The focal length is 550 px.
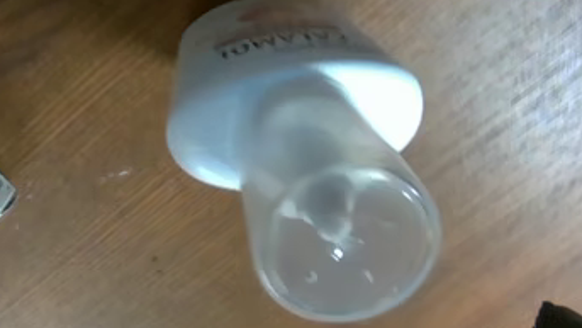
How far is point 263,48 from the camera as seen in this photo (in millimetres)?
137

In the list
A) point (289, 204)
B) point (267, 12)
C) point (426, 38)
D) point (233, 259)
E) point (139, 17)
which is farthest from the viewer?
point (233, 259)

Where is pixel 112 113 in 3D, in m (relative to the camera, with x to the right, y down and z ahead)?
(-0.073, -0.021, 0.218)

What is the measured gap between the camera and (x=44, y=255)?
243 mm

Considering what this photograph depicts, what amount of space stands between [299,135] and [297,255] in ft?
0.083

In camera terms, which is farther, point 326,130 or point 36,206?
point 36,206

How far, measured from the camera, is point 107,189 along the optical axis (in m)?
0.233

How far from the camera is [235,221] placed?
0.248 metres

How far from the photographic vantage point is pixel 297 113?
110 mm

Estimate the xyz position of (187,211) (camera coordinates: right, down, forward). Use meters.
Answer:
(-0.046, 0.021, 0.243)

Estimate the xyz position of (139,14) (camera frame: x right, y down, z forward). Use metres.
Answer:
(-0.057, -0.057, 0.202)

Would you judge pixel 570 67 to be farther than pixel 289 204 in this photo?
Yes

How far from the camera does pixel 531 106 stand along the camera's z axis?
0.244m

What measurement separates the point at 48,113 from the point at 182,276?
97 millimetres

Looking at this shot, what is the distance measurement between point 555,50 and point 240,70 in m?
0.162

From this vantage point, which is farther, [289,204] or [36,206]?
[36,206]

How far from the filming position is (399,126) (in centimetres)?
13.6

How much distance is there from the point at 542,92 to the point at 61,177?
8.12 inches

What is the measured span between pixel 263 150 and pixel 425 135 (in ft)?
0.494

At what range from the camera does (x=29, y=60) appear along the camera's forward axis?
0.667 feet

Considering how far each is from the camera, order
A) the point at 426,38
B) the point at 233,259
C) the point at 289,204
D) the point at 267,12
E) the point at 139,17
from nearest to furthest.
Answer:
1. the point at 289,204
2. the point at 267,12
3. the point at 139,17
4. the point at 426,38
5. the point at 233,259

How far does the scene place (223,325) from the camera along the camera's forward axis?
0.274 meters

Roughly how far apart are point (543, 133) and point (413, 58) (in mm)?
71
